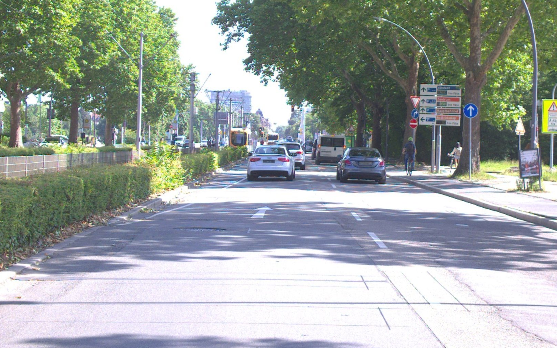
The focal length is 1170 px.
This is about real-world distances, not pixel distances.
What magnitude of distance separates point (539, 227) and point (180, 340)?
15.4 m

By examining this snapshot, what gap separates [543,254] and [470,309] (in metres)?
6.53

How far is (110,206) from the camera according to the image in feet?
70.6

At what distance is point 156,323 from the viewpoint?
9486mm

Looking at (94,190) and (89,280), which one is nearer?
(89,280)

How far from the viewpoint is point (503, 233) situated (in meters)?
20.3

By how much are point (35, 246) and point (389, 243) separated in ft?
17.0

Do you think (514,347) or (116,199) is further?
(116,199)

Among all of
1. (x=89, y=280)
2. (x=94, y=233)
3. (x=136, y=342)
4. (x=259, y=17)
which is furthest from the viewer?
(x=259, y=17)

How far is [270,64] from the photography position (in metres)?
79.4

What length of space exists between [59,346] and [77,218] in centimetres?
985

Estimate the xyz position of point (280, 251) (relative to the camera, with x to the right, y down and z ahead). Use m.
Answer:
(0.03, 0.99, 15.14)

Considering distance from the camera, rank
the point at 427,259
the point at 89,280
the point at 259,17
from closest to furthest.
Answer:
the point at 89,280, the point at 427,259, the point at 259,17

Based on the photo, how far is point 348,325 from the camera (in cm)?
950

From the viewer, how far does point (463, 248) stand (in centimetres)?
1695

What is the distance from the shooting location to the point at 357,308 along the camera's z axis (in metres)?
10.6

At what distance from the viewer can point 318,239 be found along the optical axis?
55.9ft

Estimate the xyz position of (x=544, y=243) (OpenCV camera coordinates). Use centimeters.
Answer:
(429, 111, 1886)

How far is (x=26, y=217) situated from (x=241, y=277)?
9.85ft

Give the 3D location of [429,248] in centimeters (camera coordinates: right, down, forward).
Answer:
(213, 104, 1650)

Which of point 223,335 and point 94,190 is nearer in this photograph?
point 223,335

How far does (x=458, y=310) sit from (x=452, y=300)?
1.79 ft

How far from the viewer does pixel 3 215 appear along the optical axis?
12.9 m
